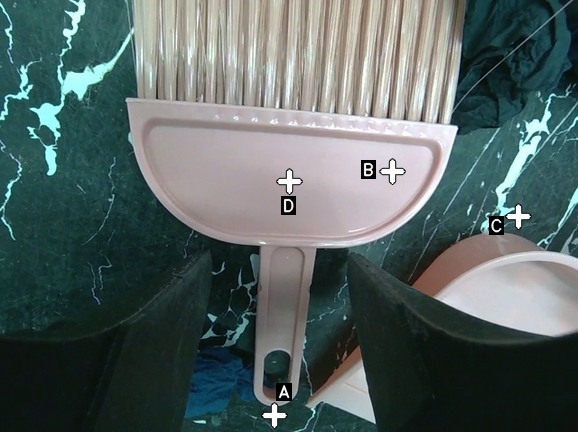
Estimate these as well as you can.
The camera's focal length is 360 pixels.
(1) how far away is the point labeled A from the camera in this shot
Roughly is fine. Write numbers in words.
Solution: Eighteen centimetres.
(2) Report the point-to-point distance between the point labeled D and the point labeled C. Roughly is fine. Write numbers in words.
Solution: Eleven centimetres.
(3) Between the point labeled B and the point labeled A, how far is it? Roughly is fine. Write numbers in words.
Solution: Fourteen centimetres.
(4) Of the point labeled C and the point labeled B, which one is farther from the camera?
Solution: The point labeled C.
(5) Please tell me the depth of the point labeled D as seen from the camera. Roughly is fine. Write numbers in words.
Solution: Thirteen centimetres.
